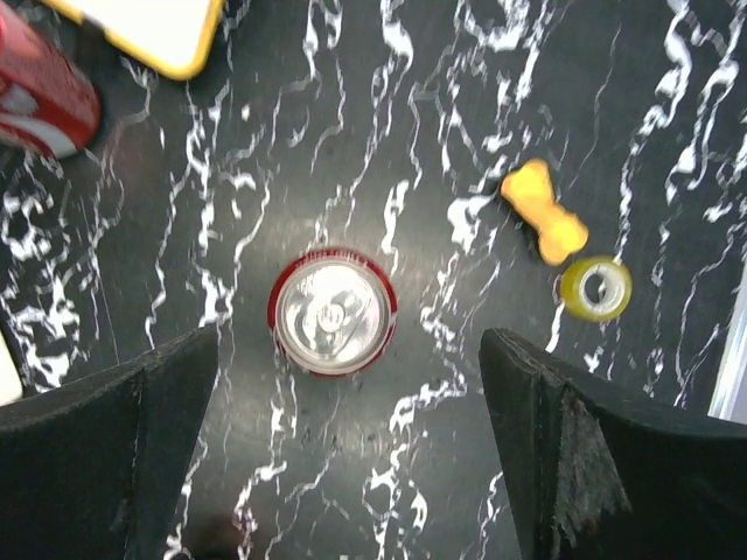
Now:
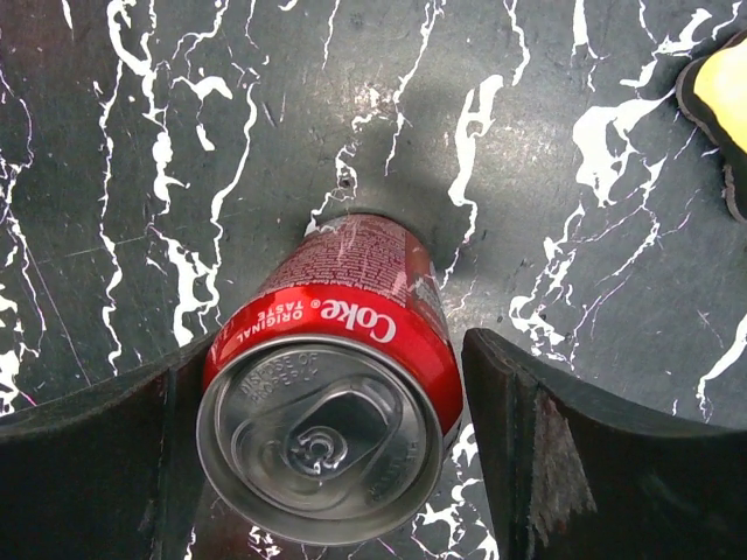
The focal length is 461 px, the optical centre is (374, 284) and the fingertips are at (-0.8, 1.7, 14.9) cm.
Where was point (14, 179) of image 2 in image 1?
[102, 230]
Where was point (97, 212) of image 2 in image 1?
[156, 253]
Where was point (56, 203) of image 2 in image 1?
[128, 246]
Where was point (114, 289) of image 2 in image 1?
[158, 307]
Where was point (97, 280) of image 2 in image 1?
[146, 300]
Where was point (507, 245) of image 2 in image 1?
[416, 276]
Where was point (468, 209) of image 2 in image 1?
[392, 255]
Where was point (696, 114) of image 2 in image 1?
[507, 205]
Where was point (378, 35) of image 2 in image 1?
[341, 159]
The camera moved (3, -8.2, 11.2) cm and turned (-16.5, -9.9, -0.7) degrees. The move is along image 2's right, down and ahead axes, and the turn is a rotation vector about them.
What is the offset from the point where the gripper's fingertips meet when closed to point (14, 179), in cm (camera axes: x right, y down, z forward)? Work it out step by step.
Match in image 1: (102, 230)
Lens distortion: small
With the camera's turn undone = (102, 230) rotated by (16.5, 9.9, 0.7) degrees = (186, 94)
Disparity in x = 186 − 14 = 172 px
Pixels from centre = 186 − 374 = -188 px
Depth = (focal length × move right − pixels from centre × move ahead) / disparity = (461 × 3 − (-188) × 11.2) / 172 = (1383 − (-2105.6)) / 172 = 3488.6 / 172 = 20.3 cm
Right of the camera ≈ -16.1 cm
Down from the camera ≈ -4.7 cm
Offset = (right, down, depth) − fingertips = (-16.1, -4.7, 20.3) − (-0.8, 1.7, 14.9) = (-15.3, -6.4, 5.4) cm
Between the fingers? no
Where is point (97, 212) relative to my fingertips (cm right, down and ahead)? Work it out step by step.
Match in image 1: (156, 253)
Lens distortion: small
With the camera's turn undone = (156, 253) rotated by (16.5, 9.9, 0.7) degrees = (238, 117)
Disparity in x = 238 − 97 = 141 px
Pixels from centre = 238 − 374 = -136 px
Depth = (focal length × move right − pixels from centre × move ahead) / disparity = (461 × 3 − (-136) × 11.2) / 141 = (1383 − (-1523.2)) / 141 = 2906.2 / 141 = 20.6 cm
Right of the camera = (x − centre x) × depth / focal length = (97 − 374) × 20.6 / 461 = -12.4 cm
Down from the camera = (y − centre y) × depth / focal length = (212 − 284) × 20.6 / 461 = -3.2 cm
Offset = (right, down, depth) − fingertips = (-12.4, -3.2, 20.6) − (-0.8, 1.7, 14.9) = (-11.6, -4.9, 5.7) cm
Between the fingers? no
